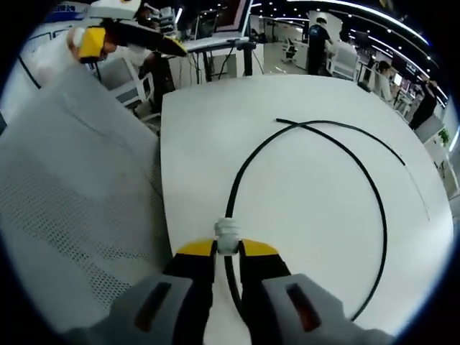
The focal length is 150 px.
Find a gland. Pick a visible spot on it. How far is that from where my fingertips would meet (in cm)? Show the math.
Where the fingertips would meet: pixel (235, 242), depth ≈ 12.5 cm
Gland: pixel (228, 234), depth ≈ 11.7 cm
Forward = object depth - fingertip depth = 11.7 - 12.5 = -0.8 cm
Right of the fingertips ≈ -0.6 cm
Down from the fingertips ≈ -1.2 cm
Total distance = √(forward² + right² + down²) = √((-0.8)² + (-0.6)² + (-1.2)²) = 1.6 cm
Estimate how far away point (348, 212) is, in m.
0.164
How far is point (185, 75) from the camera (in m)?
1.339
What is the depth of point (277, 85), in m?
0.402
